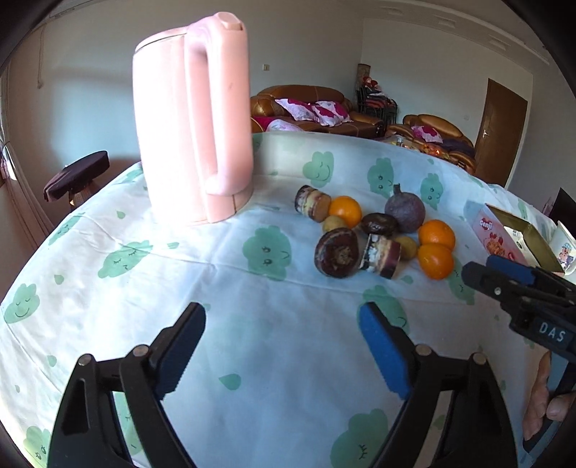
1. Tell me the distance from the camera to point (244,221). [cm]
23.2
2. How far is point (255,319) from where the picture was taken? [cm]
14.9
3. What's the camera depth reading for point (235,167)? [cm]
15.8
4. Let me know whether point (303,107) is farther from the camera than 400 cm. Return a boolean.
False
5. Distance from point (235,167) to point (425,338)? [cm]
20.0
6. How far does the camera sit from point (425,338)? [cm]
13.4
